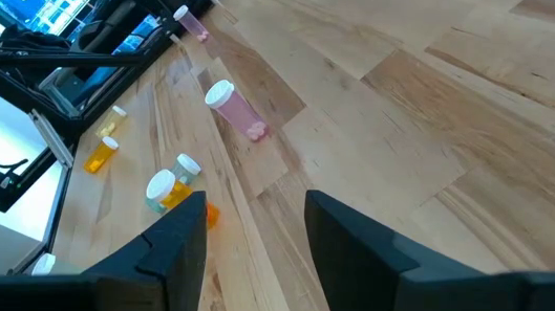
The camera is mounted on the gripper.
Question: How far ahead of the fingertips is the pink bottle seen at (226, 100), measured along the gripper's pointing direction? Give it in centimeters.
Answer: The pink bottle seen at (226, 100): 18.4 cm.

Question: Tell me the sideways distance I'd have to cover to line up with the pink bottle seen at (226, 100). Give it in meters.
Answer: 0.014 m left.

